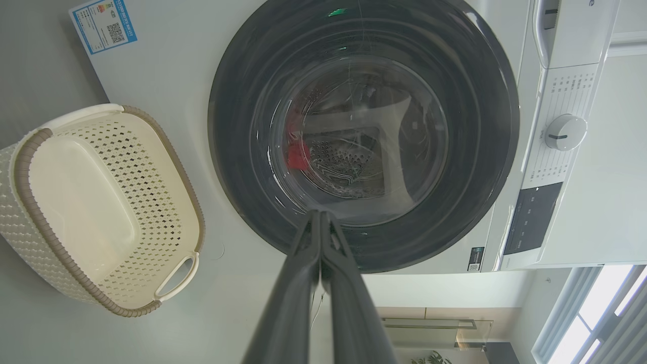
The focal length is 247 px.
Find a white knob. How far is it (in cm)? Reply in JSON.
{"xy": [565, 131], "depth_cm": 32.8}
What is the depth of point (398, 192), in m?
0.446
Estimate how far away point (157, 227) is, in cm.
46.2
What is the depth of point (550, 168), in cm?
37.1
